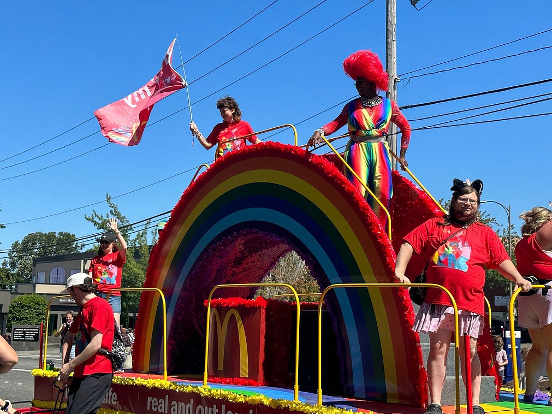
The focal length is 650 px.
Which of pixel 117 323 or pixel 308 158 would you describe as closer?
pixel 308 158

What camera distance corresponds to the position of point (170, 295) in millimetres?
7603

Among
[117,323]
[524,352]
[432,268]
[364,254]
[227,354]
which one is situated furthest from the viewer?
[524,352]

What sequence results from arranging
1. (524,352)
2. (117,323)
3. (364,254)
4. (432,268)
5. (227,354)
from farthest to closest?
1. (524,352)
2. (117,323)
3. (227,354)
4. (364,254)
5. (432,268)

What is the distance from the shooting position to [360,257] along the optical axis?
538 cm

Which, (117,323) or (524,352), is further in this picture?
(524,352)

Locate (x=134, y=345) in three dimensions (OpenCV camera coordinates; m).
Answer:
(-1.71, 1.67, 7.90)

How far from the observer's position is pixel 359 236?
17.7 feet

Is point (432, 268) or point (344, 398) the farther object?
point (344, 398)

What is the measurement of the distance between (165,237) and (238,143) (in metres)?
1.44

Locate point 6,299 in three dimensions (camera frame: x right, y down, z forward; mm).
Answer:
(-18407, 6279, 44733)

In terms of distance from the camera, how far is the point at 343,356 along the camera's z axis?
5606 millimetres

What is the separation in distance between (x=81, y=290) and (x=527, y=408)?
3.71 metres

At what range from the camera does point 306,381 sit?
244 inches

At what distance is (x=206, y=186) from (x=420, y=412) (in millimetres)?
3731

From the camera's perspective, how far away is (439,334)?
4323 millimetres

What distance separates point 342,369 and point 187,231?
275 centimetres

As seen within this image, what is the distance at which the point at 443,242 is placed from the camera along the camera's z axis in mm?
4437

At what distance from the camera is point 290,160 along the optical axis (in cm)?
618

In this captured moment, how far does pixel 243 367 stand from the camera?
20.8 ft

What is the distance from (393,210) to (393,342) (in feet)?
6.28

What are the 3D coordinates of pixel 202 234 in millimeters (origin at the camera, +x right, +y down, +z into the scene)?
(-817, 308, 7315)

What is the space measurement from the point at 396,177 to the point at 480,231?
2.28m
